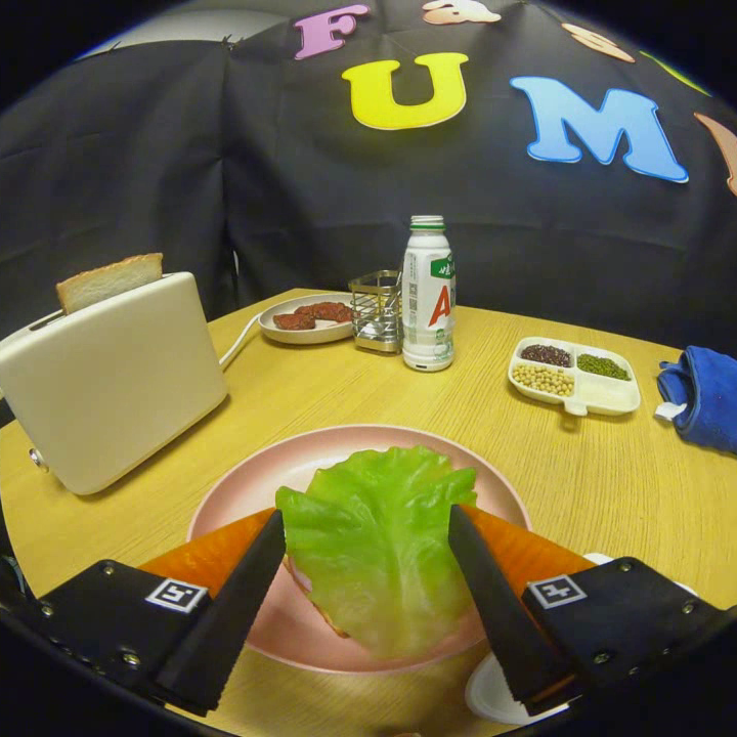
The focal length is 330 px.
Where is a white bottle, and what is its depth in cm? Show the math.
Position in the image: (428, 297)
Endpoints: (401, 293), (456, 293)
Size in pixels = 456 - 401 = 55 px
Physical size ≈ 6.0 cm
Depth = focal length * physical size / size in pixels = 330 * 6.0 / 55 = 36.0 cm
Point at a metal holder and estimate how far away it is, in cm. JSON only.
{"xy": [377, 310], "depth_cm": 42.1}
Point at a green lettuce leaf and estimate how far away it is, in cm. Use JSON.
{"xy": [377, 537], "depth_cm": 13.8}
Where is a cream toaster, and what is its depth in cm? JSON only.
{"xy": [116, 384], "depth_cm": 21.2}
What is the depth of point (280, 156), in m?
0.626
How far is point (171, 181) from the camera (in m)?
0.573
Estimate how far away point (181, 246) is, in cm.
69.3
